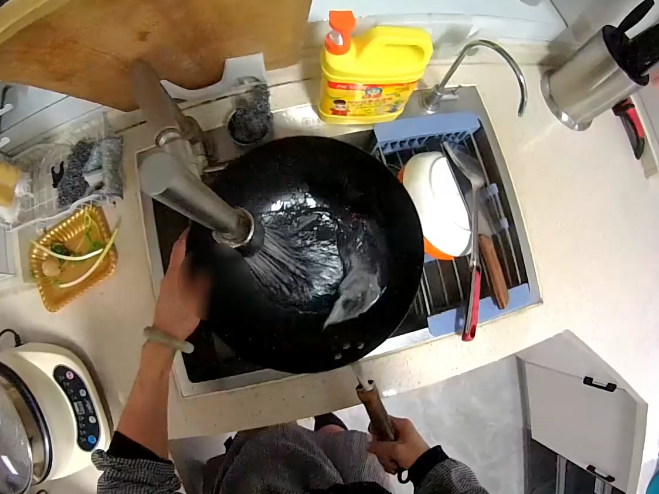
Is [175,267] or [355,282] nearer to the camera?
[175,267]

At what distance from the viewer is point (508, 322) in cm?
59.1

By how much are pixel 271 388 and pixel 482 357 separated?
0.374 m

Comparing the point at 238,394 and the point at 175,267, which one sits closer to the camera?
the point at 175,267

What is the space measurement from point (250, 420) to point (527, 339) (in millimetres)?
522

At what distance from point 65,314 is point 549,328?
902mm

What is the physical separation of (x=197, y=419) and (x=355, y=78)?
58.3 centimetres

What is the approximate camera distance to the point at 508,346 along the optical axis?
593 millimetres

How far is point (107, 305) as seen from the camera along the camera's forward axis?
0.524 meters

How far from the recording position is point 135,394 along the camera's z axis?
0.344 meters

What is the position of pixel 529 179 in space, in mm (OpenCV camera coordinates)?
(394, -136, 626)

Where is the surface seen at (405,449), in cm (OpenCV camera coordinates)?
(11.4, 29.3, 45.9)

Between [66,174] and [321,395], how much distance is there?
1.888ft

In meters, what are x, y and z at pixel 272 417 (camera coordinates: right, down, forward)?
(-0.092, 0.278, 0.540)

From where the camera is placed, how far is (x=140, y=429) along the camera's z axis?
0.334 m

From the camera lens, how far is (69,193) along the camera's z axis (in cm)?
48.8

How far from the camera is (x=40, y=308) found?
50.4 cm

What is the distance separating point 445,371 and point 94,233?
0.670m

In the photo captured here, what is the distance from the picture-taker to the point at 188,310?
1.362 feet

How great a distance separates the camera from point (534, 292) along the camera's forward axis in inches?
23.56
